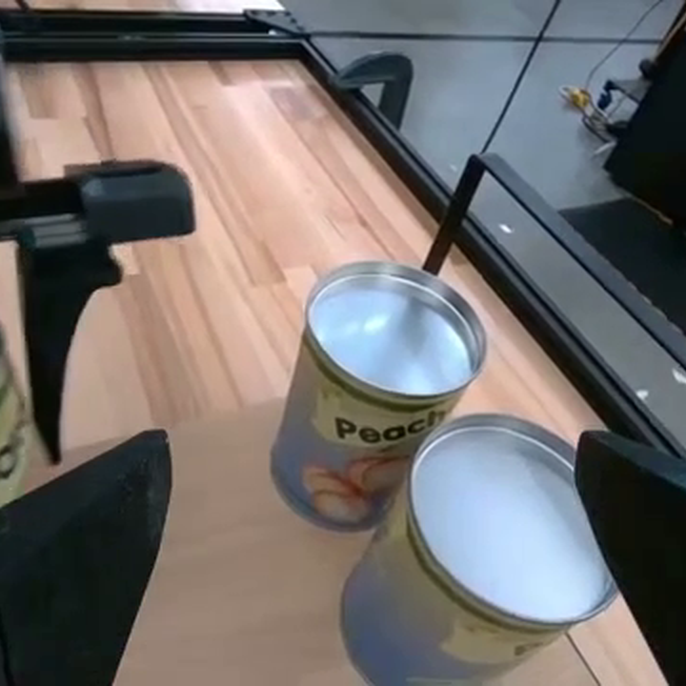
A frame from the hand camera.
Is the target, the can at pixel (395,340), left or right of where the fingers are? right
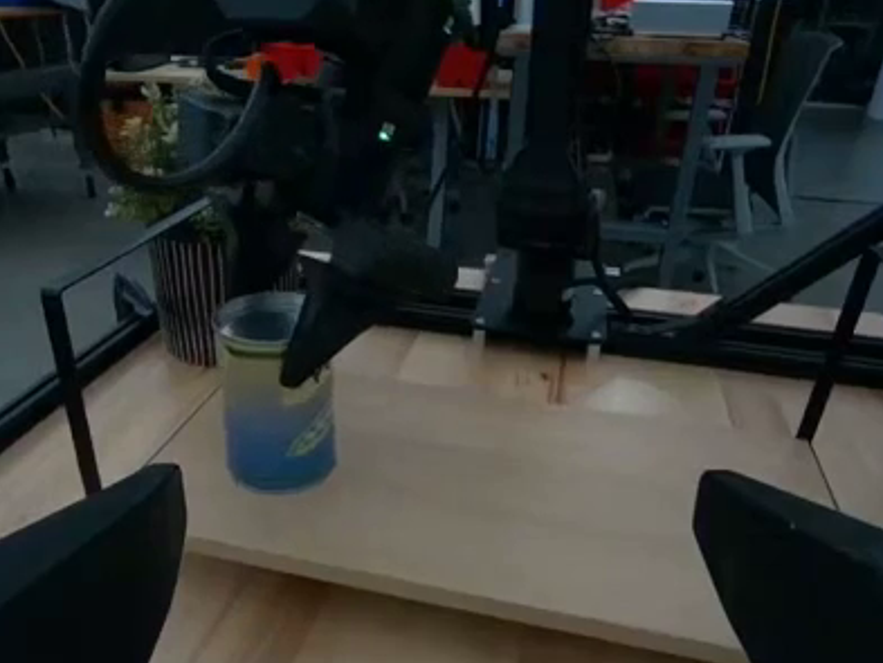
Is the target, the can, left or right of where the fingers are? left
